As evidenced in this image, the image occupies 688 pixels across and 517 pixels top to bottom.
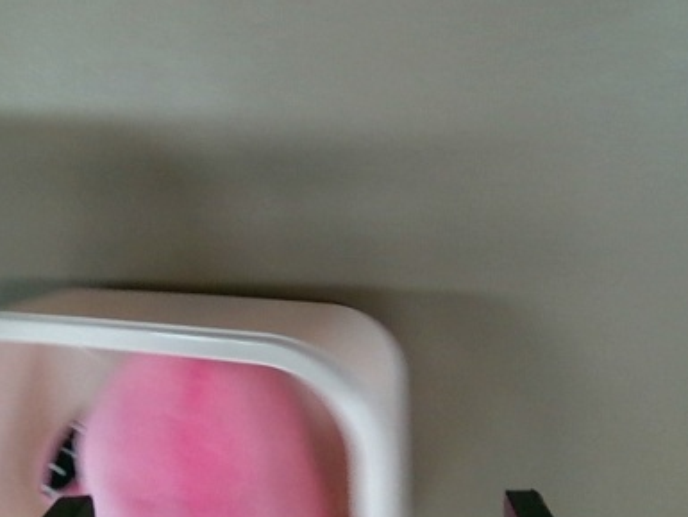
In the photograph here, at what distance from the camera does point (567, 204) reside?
0.400 m

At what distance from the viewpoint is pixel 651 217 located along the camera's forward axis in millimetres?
387

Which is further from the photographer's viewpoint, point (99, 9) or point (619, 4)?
point (99, 9)

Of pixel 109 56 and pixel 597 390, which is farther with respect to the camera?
pixel 109 56

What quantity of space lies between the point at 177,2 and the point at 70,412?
0.316 meters

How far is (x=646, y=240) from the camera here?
1.282 feet

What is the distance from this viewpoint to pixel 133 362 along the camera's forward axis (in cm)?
38.5

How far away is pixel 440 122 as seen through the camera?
41.3cm

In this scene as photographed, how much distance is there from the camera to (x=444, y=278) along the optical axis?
0.434 metres

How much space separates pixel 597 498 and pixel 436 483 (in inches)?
4.05

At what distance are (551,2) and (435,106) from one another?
0.085 m

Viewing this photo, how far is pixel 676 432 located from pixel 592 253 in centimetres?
11.9

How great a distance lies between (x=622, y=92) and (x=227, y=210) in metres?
0.256

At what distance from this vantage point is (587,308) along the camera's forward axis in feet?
1.345

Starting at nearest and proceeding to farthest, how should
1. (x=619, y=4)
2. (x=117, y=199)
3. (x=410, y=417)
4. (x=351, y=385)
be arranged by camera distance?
1. (x=351, y=385)
2. (x=619, y=4)
3. (x=410, y=417)
4. (x=117, y=199)

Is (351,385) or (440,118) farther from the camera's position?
(440,118)

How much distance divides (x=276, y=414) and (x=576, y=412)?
0.622 feet

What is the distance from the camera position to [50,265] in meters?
0.527

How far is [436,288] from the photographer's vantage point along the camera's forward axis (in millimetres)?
437

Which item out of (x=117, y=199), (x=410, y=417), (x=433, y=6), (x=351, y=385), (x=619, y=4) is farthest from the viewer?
(x=117, y=199)

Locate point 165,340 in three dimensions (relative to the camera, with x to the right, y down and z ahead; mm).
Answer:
(-88, 41, 342)

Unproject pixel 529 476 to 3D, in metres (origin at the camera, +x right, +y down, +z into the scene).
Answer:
(0.120, 0.141, 0.445)

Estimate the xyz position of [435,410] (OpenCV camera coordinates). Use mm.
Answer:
(60, 100, 456)
